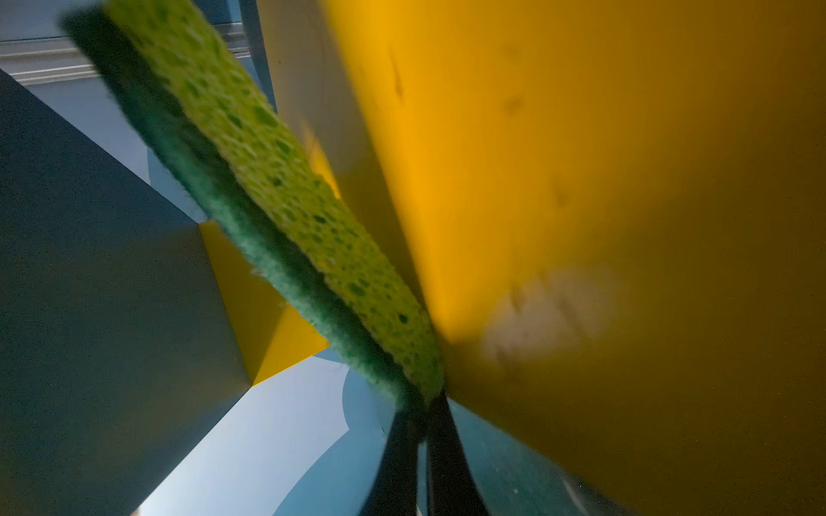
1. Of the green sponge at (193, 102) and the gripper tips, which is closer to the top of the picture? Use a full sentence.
The green sponge at (193, 102) is nearer the top of the picture than the gripper tips.
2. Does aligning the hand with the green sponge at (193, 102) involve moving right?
no
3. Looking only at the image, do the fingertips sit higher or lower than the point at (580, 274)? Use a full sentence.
The fingertips are lower in the image.
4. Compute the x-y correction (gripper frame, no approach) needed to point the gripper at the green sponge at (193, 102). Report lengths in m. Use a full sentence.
It's 0.050 m to the left and 0.083 m up in the gripper's frame.
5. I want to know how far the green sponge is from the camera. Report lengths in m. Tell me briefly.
Depth: 0.066 m.
